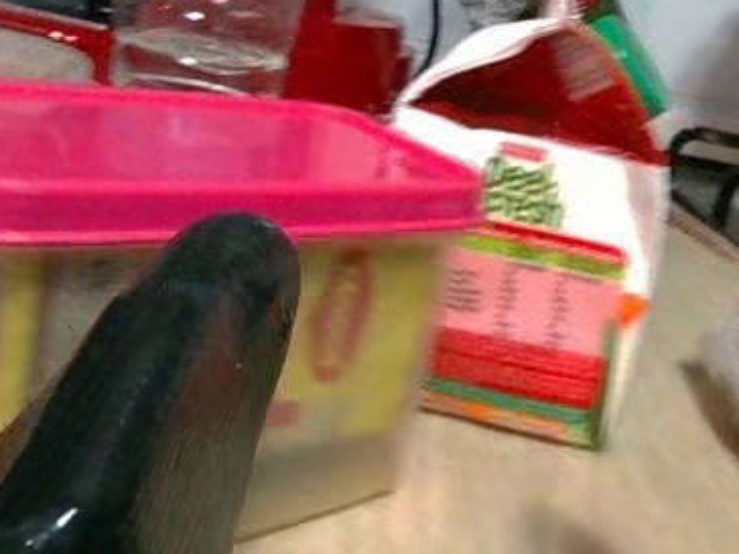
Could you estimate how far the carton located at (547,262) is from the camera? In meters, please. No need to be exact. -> 0.18 m.
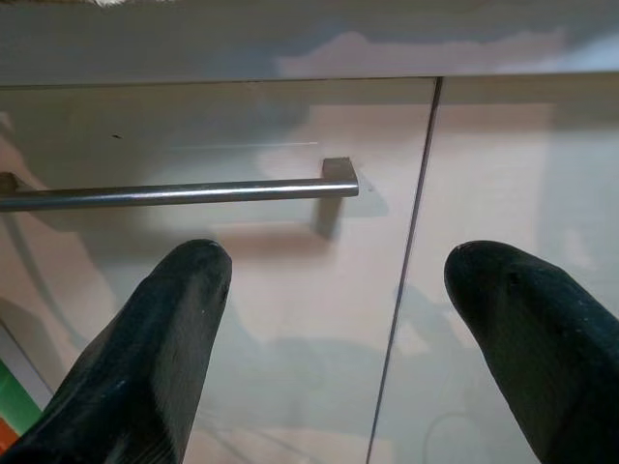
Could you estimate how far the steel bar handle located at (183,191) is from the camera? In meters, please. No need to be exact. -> 0.17 m.
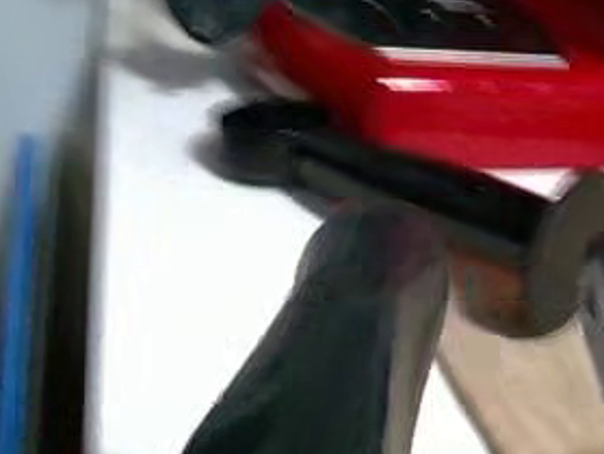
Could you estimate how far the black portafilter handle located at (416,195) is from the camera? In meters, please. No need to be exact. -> 0.27 m.
